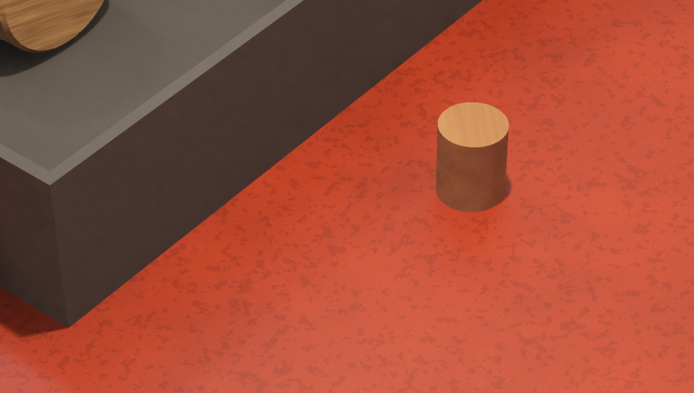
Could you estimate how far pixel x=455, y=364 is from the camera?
about 814mm
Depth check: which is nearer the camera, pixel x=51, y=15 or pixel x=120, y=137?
pixel x=120, y=137
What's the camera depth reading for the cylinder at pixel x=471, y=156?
about 860mm
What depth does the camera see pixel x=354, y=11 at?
about 904mm
